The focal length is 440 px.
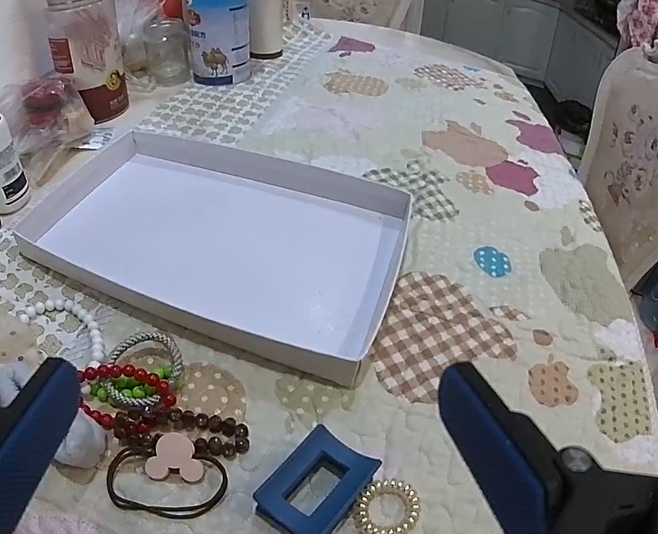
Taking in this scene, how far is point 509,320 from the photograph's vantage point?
14.54 inches

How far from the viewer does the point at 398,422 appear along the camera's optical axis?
29.4 cm

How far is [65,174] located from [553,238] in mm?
585

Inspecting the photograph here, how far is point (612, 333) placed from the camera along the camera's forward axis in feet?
1.20

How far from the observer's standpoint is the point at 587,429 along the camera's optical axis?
0.29 meters

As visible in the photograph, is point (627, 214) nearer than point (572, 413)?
No

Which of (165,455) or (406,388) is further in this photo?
(406,388)

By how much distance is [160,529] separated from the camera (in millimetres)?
221

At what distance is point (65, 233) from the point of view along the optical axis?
1.266 ft

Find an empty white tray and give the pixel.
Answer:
(394, 249)

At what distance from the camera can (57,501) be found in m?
0.22

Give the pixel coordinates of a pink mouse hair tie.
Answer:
(171, 459)

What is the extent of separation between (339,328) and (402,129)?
0.36m

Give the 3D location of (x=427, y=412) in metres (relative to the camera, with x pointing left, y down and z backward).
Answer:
(-0.073, 0.104, -0.302)

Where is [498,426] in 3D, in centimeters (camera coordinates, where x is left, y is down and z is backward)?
(-3.8, 3.5, -8.8)

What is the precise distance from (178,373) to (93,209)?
0.24m

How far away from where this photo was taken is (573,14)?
7.954 ft

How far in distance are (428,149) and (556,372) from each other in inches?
13.39

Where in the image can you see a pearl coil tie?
[388,508]

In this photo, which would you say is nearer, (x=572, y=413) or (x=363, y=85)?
(x=572, y=413)
